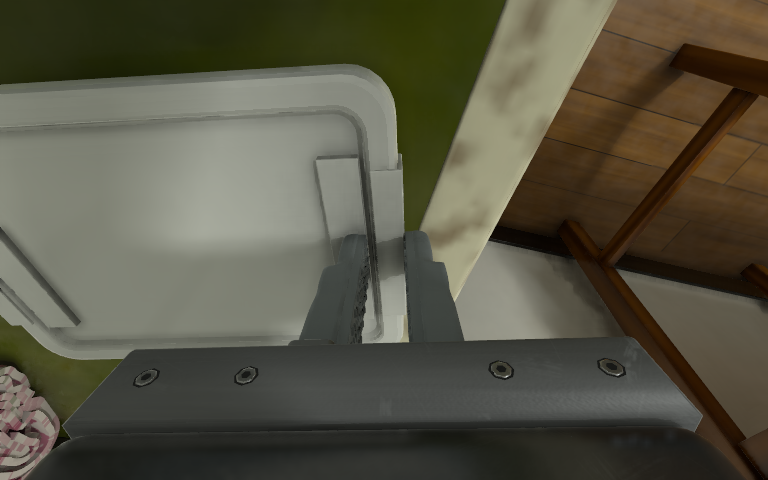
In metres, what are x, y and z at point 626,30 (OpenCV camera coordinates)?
(0.536, -0.463, 0.772)

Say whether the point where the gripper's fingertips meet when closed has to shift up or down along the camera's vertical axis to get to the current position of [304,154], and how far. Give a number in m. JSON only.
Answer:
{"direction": "up", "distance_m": 0.039}

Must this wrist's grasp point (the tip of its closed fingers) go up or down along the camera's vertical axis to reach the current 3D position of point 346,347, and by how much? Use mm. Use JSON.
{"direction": "down", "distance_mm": 18}

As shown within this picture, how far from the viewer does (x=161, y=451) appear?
56 mm

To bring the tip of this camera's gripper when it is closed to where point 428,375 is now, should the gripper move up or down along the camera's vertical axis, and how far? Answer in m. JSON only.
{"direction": "down", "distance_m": 0.021}

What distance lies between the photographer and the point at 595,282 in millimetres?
893

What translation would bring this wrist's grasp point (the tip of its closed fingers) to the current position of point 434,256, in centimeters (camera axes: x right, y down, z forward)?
(3.2, 0.6, 6.7)

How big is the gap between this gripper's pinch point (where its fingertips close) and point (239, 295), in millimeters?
86

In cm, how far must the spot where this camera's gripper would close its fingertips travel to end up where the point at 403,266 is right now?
1.1

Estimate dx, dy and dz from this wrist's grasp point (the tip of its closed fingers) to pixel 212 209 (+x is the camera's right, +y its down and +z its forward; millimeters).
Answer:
(-78, -19, -8)

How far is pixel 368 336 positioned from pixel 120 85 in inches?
6.32

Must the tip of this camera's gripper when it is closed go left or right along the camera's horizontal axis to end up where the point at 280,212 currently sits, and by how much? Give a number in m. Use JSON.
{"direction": "left", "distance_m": 0.047}

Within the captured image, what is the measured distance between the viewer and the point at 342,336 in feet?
0.322

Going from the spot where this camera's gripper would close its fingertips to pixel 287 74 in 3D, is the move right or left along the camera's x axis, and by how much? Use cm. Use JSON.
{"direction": "left", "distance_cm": 3.4}

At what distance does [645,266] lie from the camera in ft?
3.649

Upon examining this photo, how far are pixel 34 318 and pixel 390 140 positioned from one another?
22.4 centimetres

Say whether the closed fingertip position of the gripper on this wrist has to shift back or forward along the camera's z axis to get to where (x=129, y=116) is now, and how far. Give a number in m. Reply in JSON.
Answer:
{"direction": "back", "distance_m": 0.036}

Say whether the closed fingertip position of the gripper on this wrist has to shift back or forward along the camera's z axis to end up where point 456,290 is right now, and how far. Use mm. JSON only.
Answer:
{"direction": "forward", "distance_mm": 87}

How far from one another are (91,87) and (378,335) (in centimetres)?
16.7

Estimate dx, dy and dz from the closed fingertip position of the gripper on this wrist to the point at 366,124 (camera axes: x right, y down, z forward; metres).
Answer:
(-0.008, -0.047, -0.036)
